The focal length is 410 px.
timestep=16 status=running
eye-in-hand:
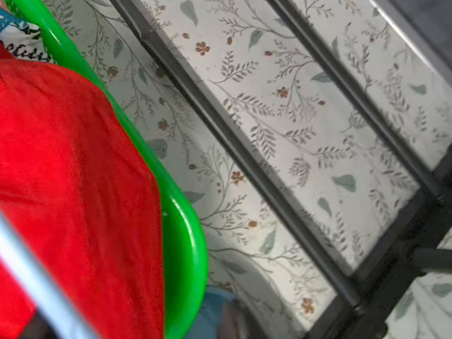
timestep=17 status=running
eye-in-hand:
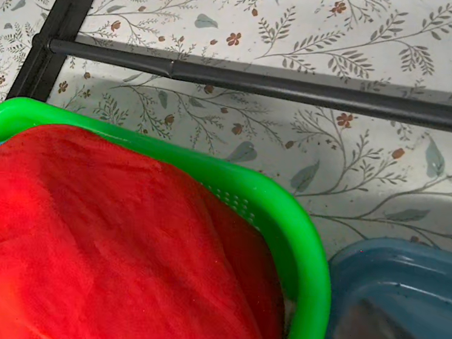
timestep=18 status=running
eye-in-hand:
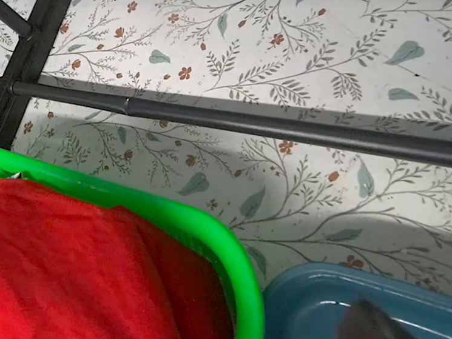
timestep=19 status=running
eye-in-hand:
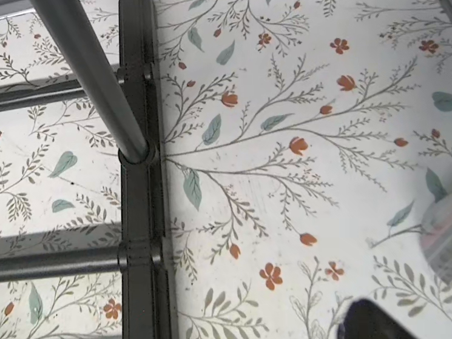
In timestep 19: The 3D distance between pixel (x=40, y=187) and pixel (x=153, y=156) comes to 12.8 cm.
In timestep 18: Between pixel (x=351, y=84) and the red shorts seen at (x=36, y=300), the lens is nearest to the red shorts seen at (x=36, y=300).
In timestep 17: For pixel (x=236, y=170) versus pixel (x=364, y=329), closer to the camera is pixel (x=364, y=329).
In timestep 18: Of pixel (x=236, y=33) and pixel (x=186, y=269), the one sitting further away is pixel (x=236, y=33).
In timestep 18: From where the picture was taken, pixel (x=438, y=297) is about 28.1 cm away.
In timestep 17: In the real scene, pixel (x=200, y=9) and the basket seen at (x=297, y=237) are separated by 29.9 cm, point to point.
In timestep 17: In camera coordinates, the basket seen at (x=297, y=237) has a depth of 27.6 cm.
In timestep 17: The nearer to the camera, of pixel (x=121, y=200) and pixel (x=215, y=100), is pixel (x=121, y=200).
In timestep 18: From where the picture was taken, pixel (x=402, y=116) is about 38.2 cm away.
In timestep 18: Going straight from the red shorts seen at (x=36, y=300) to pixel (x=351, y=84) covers 31.7 cm.
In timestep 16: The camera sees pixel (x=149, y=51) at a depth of 41.9 cm.
